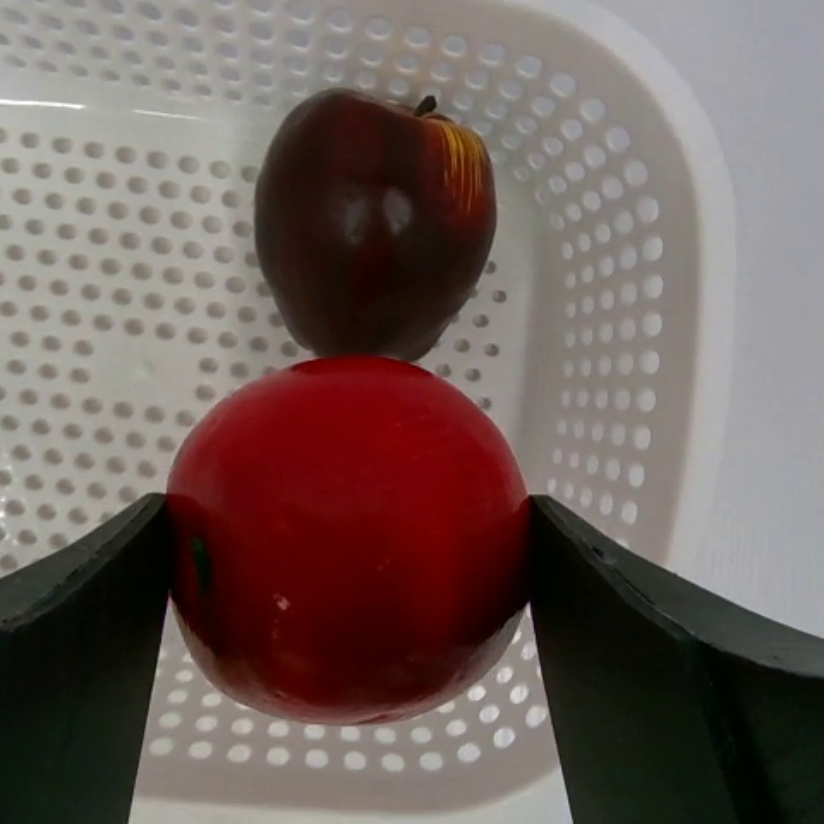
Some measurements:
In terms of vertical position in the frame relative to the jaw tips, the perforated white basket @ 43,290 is further up.
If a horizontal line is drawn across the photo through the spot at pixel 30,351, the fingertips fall below it.
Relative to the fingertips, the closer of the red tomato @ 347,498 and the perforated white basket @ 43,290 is the red tomato.
